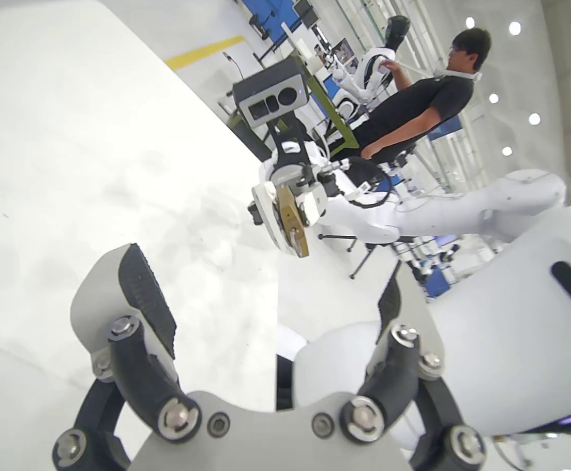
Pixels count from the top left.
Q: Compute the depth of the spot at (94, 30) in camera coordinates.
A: The depth is 42.1 centimetres.
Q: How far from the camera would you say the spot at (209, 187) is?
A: 48.2 centimetres from the camera.
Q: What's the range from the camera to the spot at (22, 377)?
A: 16.2 centimetres or so.
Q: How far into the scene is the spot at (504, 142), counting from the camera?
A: I'd say 463.3 centimetres.
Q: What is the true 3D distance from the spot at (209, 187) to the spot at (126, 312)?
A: I get 43.5 centimetres.
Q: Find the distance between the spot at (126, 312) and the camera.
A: Roughly 7.4 centimetres.
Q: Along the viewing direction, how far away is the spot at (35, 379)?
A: It's 16.8 centimetres away.
